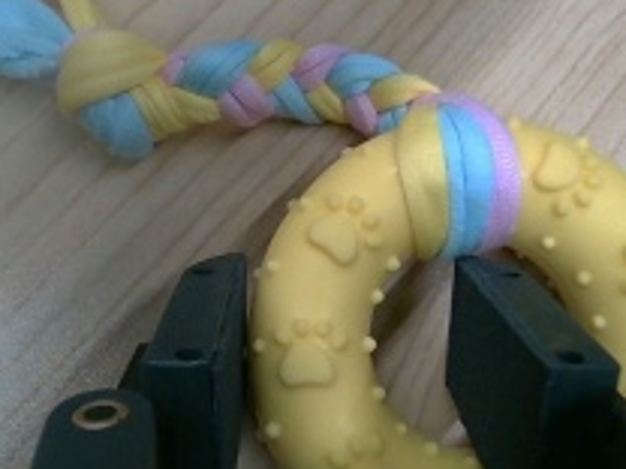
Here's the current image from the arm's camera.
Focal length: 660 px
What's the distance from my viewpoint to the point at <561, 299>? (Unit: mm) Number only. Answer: 92
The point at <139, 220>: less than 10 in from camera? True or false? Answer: True
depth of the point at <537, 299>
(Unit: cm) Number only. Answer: 7.9
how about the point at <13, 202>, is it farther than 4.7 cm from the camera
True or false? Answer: True
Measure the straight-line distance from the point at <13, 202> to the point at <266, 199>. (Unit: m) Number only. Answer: 0.044
